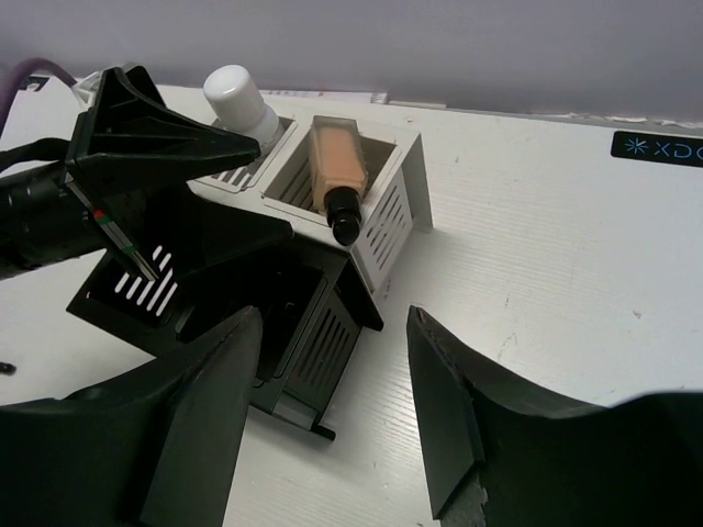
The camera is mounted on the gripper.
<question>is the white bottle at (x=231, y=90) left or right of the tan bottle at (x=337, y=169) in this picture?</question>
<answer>left</answer>
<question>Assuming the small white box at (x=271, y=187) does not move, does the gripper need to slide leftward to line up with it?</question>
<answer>yes</answer>
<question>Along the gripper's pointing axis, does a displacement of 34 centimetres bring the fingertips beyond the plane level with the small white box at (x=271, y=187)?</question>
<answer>yes</answer>
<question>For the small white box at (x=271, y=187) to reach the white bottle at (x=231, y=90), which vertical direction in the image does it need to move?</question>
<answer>up</answer>
